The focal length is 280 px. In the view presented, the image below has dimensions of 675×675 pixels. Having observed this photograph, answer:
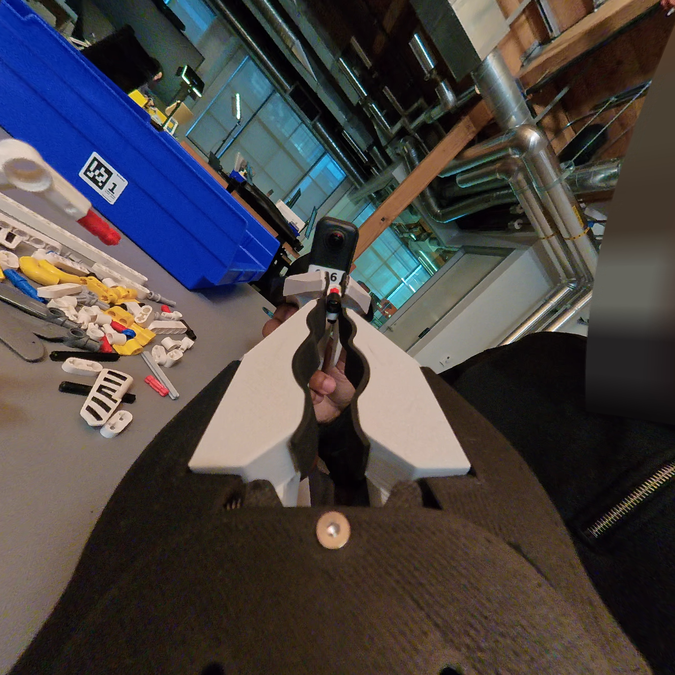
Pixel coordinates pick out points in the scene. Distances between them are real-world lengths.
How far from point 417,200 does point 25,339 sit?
448.3 cm

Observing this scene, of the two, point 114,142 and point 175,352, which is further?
point 114,142

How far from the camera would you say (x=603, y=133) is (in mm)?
2428

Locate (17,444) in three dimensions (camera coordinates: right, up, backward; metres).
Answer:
(-0.117, -0.039, -0.104)

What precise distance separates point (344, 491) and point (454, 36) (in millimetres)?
2927

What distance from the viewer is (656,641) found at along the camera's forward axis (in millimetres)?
157

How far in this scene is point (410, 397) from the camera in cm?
8.3

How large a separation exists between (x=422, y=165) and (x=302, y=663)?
318.2 cm

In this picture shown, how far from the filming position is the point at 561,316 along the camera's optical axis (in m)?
2.657

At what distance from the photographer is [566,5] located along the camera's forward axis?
6.875ft

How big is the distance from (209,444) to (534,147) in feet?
9.265

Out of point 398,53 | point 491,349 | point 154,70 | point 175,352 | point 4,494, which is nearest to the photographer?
point 4,494

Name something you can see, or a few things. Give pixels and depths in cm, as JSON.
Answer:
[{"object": "blue bin", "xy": [153, 204], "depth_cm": 29.2}, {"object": "grey table", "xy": [55, 474], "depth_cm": 10.5}]

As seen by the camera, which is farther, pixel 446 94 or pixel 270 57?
pixel 270 57

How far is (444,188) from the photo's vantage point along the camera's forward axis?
12.006ft

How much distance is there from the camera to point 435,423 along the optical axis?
75 mm

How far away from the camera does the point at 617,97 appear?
7.229 ft

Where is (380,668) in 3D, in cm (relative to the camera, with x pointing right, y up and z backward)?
(0.6, -4.3, -3.7)
